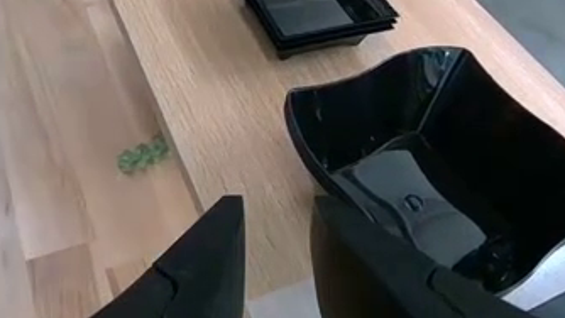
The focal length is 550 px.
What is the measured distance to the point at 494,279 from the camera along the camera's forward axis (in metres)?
0.187

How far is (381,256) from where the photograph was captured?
79 millimetres

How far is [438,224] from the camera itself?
21.0cm

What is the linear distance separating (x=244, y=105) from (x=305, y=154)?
6.4 cm

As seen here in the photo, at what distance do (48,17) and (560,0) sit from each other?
2.242 m

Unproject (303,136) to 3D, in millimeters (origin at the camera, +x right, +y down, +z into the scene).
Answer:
(7, -8, 196)

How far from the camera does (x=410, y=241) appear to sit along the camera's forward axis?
203 millimetres

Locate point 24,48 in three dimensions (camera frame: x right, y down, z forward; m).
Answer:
(-0.209, -0.090, 0.420)

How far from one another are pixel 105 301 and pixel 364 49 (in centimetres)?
20.5

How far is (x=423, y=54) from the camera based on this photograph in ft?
0.705

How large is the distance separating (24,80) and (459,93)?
32.5 cm

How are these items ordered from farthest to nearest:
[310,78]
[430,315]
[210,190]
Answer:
[310,78]
[210,190]
[430,315]

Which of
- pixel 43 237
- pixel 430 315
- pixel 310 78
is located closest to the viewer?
pixel 430 315

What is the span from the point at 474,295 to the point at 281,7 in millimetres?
208

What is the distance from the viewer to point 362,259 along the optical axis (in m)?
0.078

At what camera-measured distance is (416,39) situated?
0.282 m

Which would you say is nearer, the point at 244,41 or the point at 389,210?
the point at 389,210

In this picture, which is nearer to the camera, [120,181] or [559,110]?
[559,110]

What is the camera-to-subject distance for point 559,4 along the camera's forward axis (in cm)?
220.1

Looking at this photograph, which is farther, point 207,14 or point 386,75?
point 207,14

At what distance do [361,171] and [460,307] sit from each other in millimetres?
152

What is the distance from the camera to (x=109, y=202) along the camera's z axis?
1.170 feet

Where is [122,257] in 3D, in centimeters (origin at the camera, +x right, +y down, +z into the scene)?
(-10.0, 6.1, 33.7)
